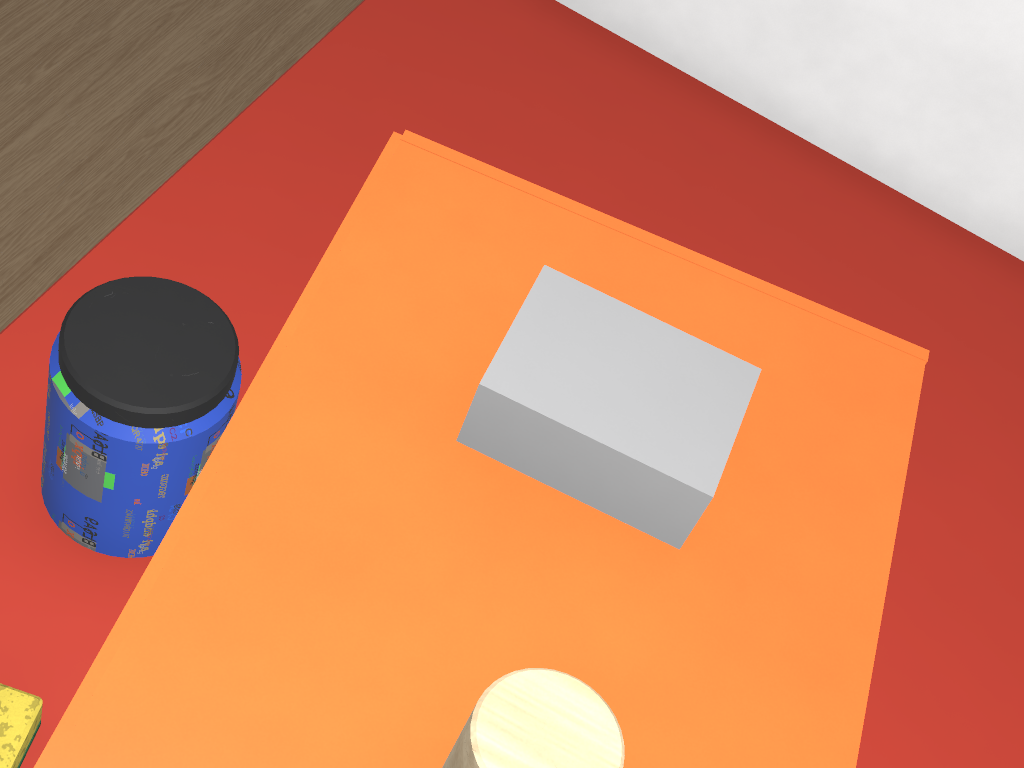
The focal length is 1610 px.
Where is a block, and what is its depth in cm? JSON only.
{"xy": [611, 407], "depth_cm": 48.5}
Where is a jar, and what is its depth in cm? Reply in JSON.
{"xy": [134, 410], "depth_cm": 72.8}
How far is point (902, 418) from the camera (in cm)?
55.6
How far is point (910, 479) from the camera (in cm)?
100.2
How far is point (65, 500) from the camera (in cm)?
79.5
